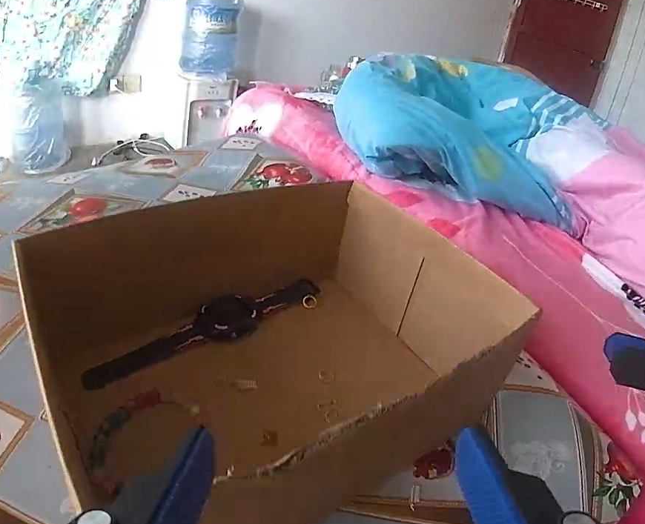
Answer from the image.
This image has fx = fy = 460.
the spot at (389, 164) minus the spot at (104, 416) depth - 35.4 centimetres
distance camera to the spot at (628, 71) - 209.7 centimetres
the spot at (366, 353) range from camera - 38.2 centimetres
